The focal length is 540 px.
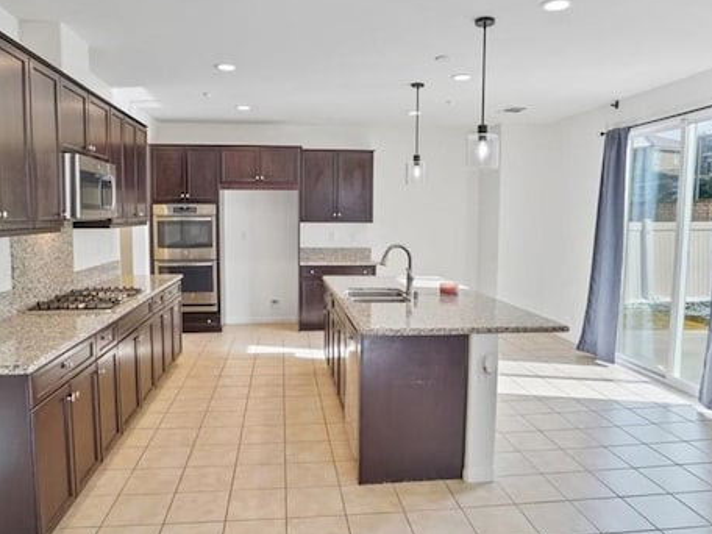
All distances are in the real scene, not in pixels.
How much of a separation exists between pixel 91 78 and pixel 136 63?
1.26 ft

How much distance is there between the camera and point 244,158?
653 centimetres

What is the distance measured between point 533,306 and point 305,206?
3213mm

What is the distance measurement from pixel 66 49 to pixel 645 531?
14.0ft

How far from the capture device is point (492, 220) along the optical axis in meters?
7.09

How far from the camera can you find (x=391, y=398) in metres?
2.98

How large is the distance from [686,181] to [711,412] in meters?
1.90

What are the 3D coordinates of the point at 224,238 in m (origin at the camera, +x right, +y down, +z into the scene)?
(-1.73, -0.38, 7.01)

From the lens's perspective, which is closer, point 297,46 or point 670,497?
point 670,497

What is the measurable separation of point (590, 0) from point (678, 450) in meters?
2.79

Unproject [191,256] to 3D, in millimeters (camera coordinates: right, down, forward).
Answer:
(-1982, -123, 6439)

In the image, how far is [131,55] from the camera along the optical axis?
401 cm

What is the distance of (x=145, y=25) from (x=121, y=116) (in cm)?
107

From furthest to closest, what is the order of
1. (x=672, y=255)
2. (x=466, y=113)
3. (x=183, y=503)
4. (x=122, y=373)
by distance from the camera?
(x=466, y=113) > (x=672, y=255) > (x=122, y=373) > (x=183, y=503)

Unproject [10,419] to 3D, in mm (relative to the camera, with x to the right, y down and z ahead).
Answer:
(-1404, 617, 2169)

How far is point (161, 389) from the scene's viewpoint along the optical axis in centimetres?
448

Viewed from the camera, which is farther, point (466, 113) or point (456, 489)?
point (466, 113)

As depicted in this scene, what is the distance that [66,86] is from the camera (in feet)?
10.4

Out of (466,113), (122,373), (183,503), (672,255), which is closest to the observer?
(183,503)

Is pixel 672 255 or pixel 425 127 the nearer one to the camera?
pixel 672 255

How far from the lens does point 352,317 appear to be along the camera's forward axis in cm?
312

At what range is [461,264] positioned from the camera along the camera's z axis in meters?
7.53

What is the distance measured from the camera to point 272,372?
16.4ft
